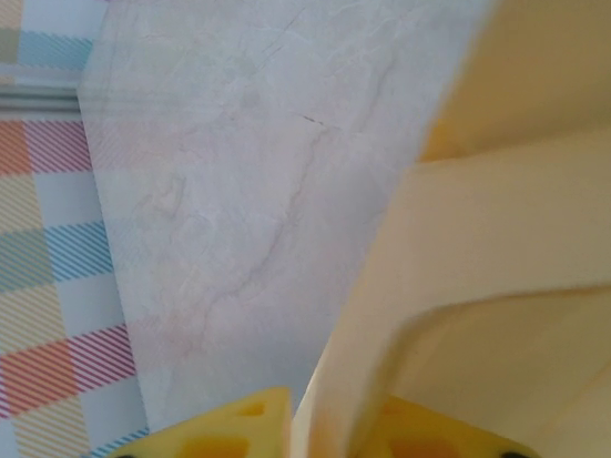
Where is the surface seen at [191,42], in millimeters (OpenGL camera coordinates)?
(-94, 153, -364)

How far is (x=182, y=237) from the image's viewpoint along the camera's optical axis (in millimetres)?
438

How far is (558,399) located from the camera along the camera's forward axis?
13.1cm

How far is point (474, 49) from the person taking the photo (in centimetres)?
17.6

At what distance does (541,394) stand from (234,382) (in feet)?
1.012

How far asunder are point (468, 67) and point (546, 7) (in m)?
0.036

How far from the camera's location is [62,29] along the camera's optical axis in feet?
1.825

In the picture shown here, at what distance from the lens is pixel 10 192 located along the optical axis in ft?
2.152

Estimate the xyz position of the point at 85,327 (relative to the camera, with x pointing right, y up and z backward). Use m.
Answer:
(-0.345, -0.155, -0.678)

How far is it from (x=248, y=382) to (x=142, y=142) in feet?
0.945

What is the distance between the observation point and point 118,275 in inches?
25.65

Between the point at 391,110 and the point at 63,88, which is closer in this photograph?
the point at 391,110

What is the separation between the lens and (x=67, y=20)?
54.1 cm

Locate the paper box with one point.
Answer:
(536, 254)

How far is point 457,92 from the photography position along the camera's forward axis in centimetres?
18.3

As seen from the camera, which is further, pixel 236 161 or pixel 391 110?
pixel 236 161
